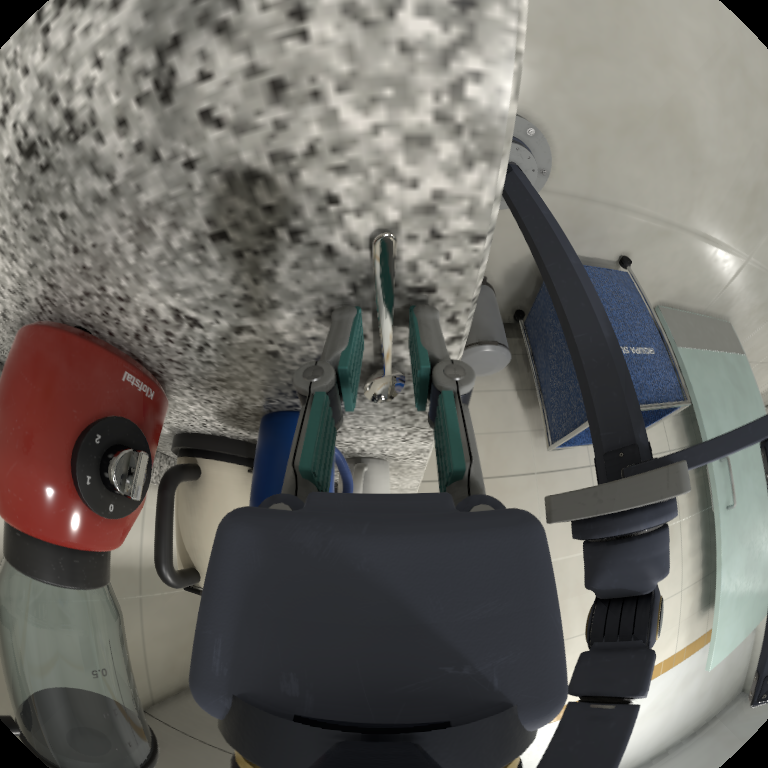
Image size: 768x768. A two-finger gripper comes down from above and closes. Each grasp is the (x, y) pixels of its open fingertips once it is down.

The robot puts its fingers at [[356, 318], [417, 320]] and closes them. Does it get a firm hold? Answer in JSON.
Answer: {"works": false, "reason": "blocked"}

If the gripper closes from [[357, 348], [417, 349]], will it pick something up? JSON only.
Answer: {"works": true}

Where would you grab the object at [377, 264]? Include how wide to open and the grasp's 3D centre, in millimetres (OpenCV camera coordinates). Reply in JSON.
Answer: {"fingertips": [[364, 348], [412, 345]], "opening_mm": 27, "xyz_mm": [2, -20, 170]}

